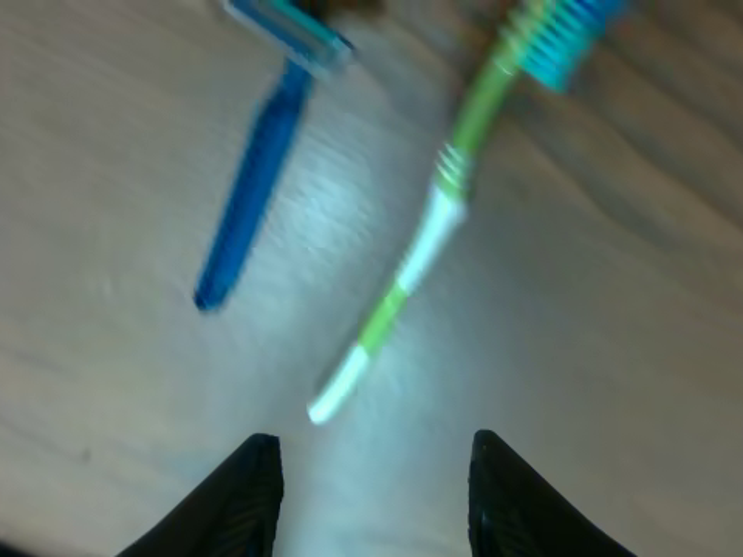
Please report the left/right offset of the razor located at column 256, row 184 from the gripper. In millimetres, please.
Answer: left 35 millimetres
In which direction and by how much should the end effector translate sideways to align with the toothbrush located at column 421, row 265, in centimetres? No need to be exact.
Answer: right 2 centimetres
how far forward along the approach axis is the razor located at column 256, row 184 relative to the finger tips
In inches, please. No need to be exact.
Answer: 4 inches
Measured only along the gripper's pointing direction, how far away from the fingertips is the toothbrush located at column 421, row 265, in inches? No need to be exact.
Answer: 3 inches
